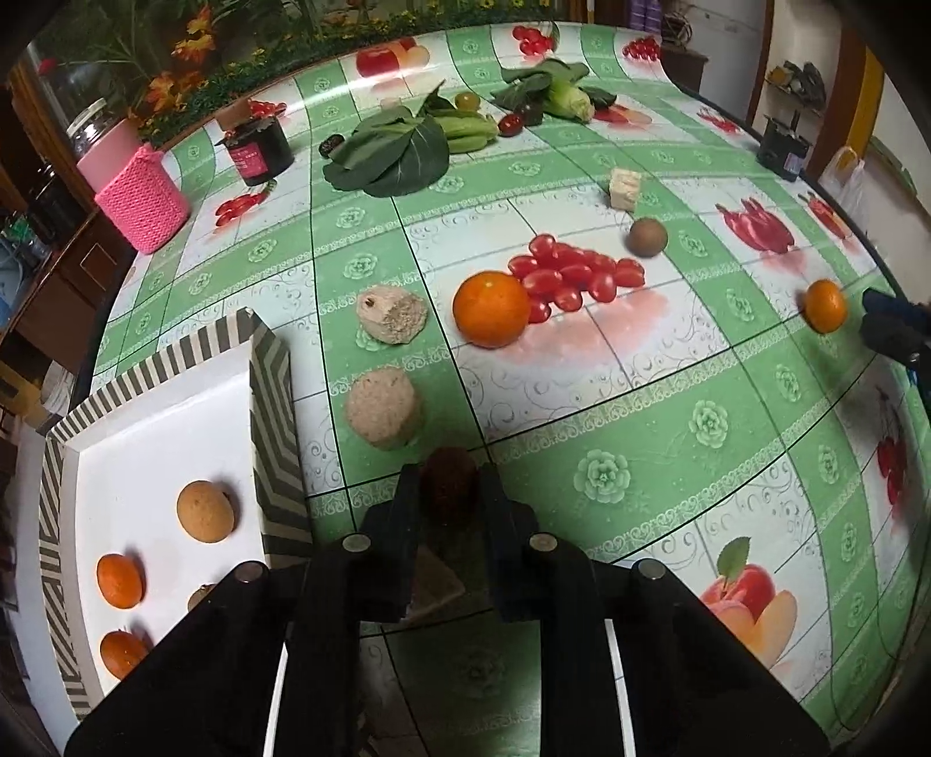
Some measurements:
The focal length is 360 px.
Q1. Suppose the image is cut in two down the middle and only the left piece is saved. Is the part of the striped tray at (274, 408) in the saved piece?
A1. Yes.

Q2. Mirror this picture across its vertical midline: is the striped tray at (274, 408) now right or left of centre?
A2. Right.

